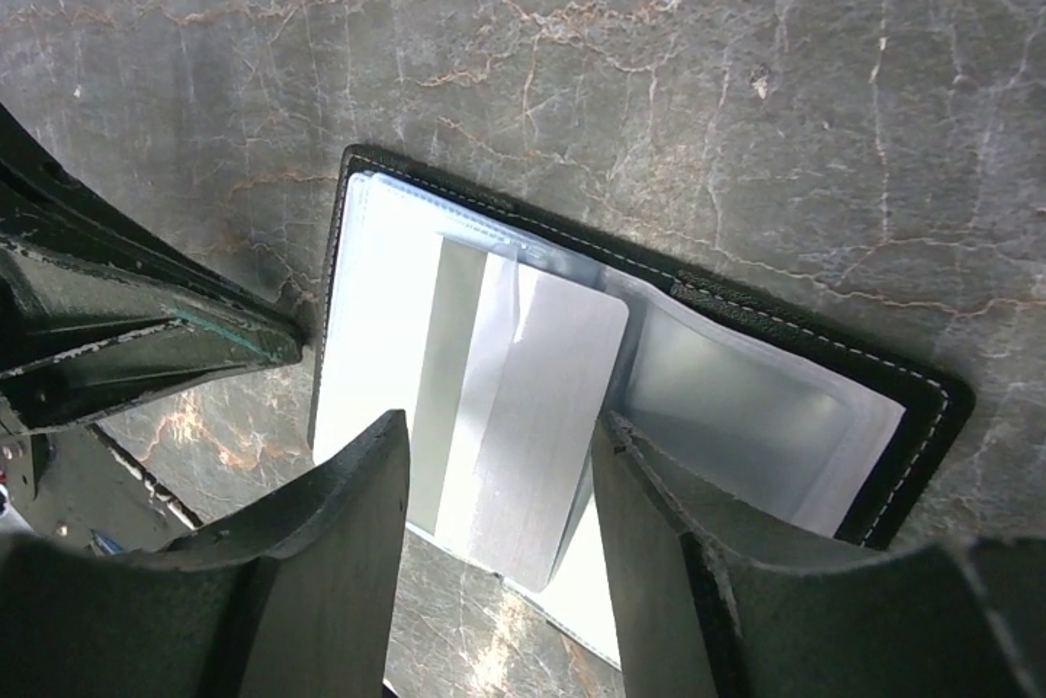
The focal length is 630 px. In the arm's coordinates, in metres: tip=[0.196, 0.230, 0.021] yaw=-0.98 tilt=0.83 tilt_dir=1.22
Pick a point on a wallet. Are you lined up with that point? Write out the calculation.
Wallet: at (509, 319)
Spot straight below the gripper: (521, 411)
Error right in the image ≈ -0.004 m
Error up in the image ≈ 0.023 m
Image right, in the arm's axes = (cos(yaw), sin(yaw)) = (cos(-0.98), sin(-0.98)) = (0.557, -0.830)
Image up, in the arm's axes = (-sin(yaw), cos(yaw)) = (0.830, 0.557)
Move = error right * image right + error up * image up = -0.004 * (0.557, -0.830) + 0.023 * (0.830, 0.557) = (0.017, 0.016) m
Goal = tip + move = (0.196, 0.230) + (0.017, 0.016) = (0.213, 0.246) m
Distance to move = sqrt(0.017^2 + 0.016^2) = 0.023 m
Lined up (within 0.02 m)? 0.023 >= 0.02, so no
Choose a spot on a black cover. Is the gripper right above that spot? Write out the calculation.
Black cover: at (933, 393)
Spot straight below the gripper: (521, 411)
Error right in the image ≈ 0.084 m
Error up in the image ≈ 0.017 m
Image right, in the arm's axes = (cos(yaw), sin(yaw)) = (cos(-0.98), sin(-0.98)) = (0.557, -0.830)
Image up, in the arm's axes = (-sin(yaw), cos(yaw)) = (0.830, 0.557)
Move = error right * image right + error up * image up = 0.084 * (0.557, -0.830) + 0.017 * (0.830, 0.557) = (0.061, -0.060) m
Goal = tip + move = (0.196, 0.230) + (0.061, -0.060) = (0.257, 0.170) m
Distance to move = sqrt(0.061^2 + (-0.060)^2) = 0.086 m
Lined up (within 0.02 m)? 0.086 >= 0.02, so no
